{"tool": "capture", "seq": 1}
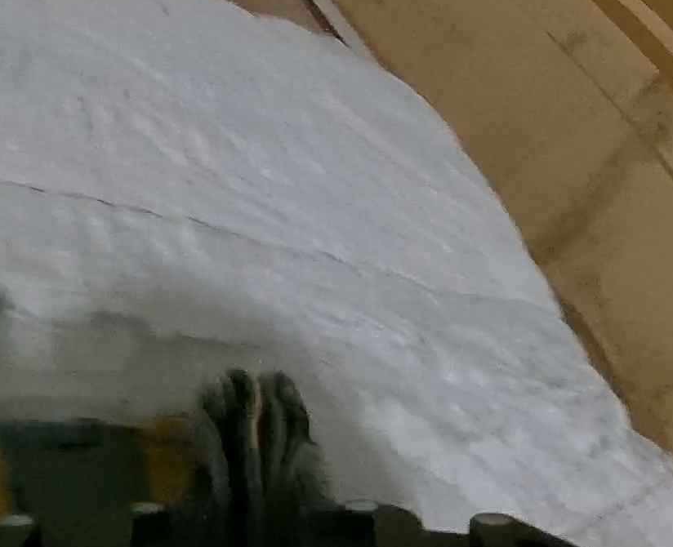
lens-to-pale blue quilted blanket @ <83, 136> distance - 30 centimetres.
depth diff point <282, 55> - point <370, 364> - 20 centimetres.
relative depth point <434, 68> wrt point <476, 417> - 60 centimetres.
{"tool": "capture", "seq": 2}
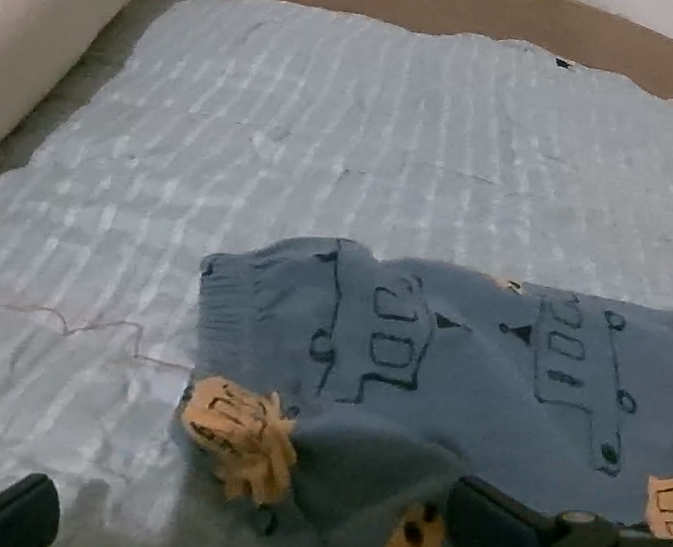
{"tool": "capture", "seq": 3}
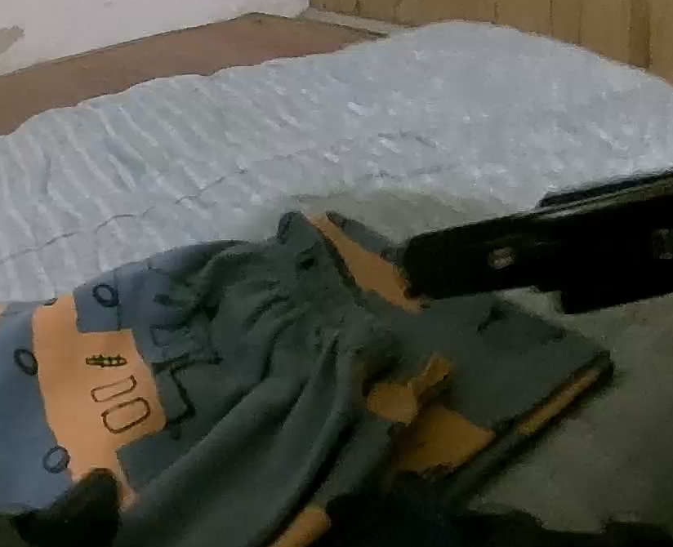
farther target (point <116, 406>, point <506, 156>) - Point <506, 156>.
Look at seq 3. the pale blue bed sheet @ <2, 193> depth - 44 centimetres.
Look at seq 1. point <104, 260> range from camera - 26 centimetres.
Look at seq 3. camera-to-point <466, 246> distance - 15 centimetres.
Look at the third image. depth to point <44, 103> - 89 centimetres.
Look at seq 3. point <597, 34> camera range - 88 centimetres.
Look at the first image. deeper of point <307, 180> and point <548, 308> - Point <548, 308>.
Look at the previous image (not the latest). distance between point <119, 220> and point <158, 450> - 14 centimetres.
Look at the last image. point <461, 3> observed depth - 111 centimetres.
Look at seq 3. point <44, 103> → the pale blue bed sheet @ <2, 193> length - 55 centimetres.
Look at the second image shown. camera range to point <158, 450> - 19 centimetres.
